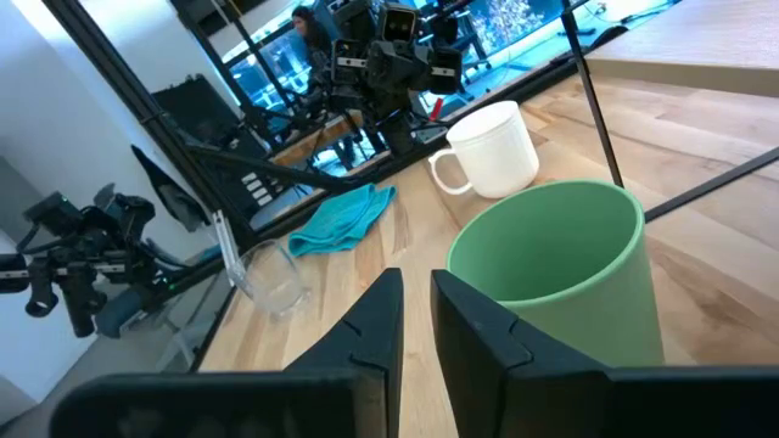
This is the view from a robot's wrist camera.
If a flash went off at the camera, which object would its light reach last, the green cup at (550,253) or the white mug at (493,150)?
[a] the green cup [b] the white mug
[b] the white mug
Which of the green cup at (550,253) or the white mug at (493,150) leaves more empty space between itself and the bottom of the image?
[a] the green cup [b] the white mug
[b] the white mug
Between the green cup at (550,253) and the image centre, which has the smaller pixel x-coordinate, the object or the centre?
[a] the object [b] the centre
[b] the centre
